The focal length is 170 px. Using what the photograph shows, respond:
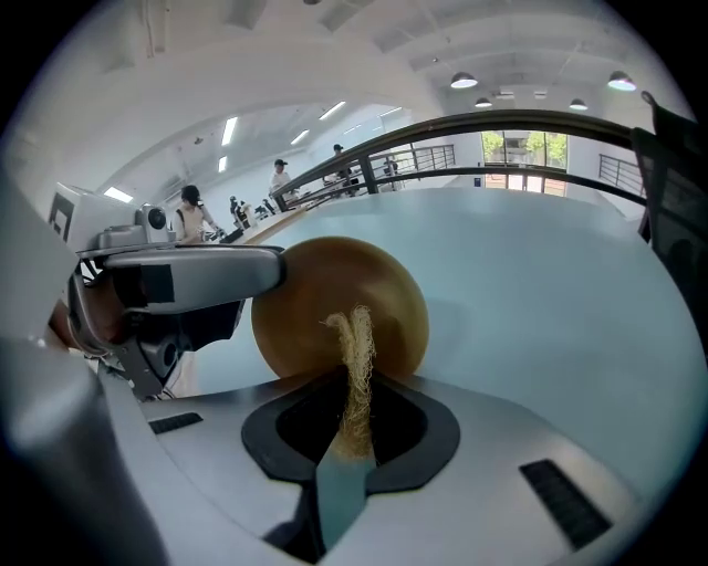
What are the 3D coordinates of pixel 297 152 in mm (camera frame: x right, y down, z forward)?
(-1966, -4628, 4795)

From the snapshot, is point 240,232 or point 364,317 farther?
point 240,232

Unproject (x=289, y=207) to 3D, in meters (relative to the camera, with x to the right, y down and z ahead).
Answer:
(-0.806, -0.968, 1.926)

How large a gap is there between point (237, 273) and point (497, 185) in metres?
6.69

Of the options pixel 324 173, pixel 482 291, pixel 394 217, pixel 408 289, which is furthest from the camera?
pixel 324 173

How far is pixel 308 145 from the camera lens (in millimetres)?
4905

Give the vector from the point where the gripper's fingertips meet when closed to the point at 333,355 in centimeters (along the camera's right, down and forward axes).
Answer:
(-0.8, 0.3, 1.8)

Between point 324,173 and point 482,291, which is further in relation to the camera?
point 324,173

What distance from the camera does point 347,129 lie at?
4.27 metres

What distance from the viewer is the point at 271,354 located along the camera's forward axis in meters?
0.12

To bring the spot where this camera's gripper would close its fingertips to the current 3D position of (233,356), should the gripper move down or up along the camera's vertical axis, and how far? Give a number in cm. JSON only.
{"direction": "down", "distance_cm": 5.7}

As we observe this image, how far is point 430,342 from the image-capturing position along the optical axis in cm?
14.2

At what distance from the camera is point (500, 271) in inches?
6.62

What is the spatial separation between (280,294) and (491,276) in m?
0.23

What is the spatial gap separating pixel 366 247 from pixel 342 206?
705 millimetres

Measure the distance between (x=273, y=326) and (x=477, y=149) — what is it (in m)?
7.30

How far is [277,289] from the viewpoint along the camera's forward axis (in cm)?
11.8

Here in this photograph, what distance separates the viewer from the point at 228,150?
11.472 ft

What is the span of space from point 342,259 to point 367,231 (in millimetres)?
298

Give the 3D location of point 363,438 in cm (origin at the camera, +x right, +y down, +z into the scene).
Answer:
(0.6, 9.8, 8.4)

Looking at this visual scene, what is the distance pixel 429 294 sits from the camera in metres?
0.18

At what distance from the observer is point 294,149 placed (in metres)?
4.73

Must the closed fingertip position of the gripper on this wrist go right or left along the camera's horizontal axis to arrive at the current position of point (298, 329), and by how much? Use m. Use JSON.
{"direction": "left", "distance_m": 0.037}

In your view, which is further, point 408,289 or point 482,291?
point 482,291

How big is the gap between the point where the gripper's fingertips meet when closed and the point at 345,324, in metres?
0.03

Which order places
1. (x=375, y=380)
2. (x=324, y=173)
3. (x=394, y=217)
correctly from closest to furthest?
(x=375, y=380)
(x=394, y=217)
(x=324, y=173)

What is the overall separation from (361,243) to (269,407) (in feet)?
0.33
